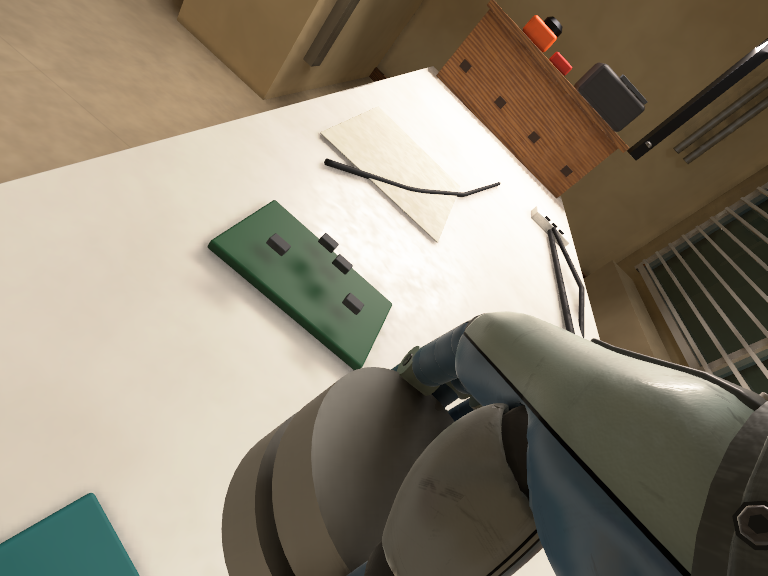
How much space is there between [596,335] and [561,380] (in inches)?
63.37

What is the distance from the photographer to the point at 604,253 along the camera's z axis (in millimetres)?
4905

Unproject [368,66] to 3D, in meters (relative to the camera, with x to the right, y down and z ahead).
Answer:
(-0.161, -2.305, 4.269)

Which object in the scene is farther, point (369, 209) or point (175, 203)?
point (369, 209)

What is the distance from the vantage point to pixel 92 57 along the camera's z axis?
1.89 m

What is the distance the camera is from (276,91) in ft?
9.10

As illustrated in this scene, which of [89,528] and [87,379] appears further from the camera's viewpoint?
[87,379]

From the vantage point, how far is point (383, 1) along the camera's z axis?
3.21 meters

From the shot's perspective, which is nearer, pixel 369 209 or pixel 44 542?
pixel 44 542

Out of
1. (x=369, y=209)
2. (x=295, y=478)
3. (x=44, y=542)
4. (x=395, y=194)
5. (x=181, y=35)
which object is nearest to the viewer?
(x=295, y=478)

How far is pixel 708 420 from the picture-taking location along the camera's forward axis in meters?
0.05

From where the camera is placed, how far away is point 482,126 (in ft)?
8.29

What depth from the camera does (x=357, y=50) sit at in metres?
3.57

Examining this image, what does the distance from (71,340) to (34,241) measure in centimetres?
12.3

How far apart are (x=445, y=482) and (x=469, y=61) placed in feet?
9.15

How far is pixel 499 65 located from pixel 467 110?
11.58 inches

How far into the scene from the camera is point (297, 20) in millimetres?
2405

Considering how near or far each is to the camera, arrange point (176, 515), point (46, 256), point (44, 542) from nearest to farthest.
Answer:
point (44, 542) < point (176, 515) < point (46, 256)

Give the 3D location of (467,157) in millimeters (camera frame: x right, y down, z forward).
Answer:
(372, -581, 1826)

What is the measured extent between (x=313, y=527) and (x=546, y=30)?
274.8 cm

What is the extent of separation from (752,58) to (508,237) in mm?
1741

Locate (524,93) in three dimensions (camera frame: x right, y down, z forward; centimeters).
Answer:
(83.8, -116.0, 244.8)

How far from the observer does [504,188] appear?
192.8cm
